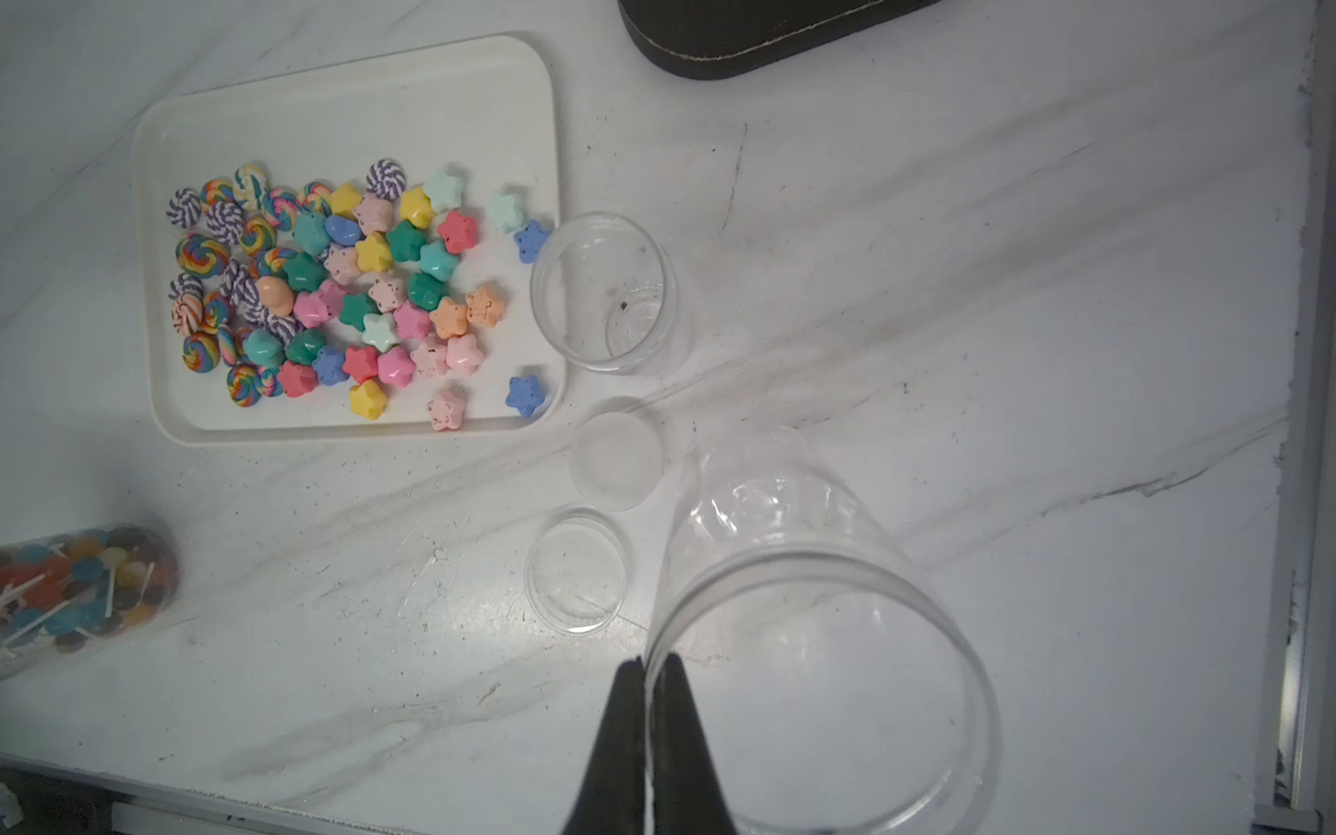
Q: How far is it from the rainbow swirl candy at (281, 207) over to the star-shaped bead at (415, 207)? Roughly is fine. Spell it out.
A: Ten centimetres
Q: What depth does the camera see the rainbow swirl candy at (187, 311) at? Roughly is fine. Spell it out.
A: Thirty-two centimetres
